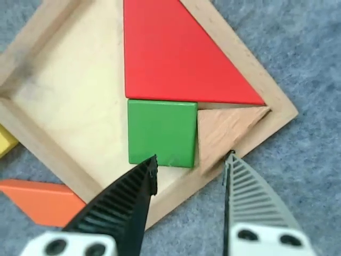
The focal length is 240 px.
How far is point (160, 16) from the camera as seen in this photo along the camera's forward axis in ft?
0.36

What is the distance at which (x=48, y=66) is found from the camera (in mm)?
129

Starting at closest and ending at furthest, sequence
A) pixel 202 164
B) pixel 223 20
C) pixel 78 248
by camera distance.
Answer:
pixel 78 248, pixel 223 20, pixel 202 164

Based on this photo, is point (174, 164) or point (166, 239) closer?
point (174, 164)

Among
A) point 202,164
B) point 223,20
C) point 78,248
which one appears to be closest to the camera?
point 78,248

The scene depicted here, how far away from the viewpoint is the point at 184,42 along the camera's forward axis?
0.11 m

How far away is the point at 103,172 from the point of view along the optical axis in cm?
14.4

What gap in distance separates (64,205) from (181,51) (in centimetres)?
11.1

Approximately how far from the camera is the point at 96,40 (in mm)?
123

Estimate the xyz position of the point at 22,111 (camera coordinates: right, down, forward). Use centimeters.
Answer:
(-8.4, -1.0, 13.7)

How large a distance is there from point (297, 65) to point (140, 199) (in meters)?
0.10

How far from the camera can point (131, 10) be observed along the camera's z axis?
111 mm

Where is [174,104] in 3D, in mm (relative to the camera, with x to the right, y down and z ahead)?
(2, -12, 120)

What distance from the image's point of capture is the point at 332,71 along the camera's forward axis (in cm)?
11.8

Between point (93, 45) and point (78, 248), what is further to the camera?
point (93, 45)

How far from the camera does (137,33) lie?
0.11m

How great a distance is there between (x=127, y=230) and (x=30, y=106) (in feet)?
0.32

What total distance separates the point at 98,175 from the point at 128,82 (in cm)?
6.1

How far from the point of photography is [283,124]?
119mm

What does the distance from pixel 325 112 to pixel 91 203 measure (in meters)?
0.12

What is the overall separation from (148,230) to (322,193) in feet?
0.34

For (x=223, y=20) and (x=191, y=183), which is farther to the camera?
(x=191, y=183)

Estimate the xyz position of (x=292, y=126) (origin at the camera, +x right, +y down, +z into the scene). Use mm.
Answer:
(64, -1, 127)
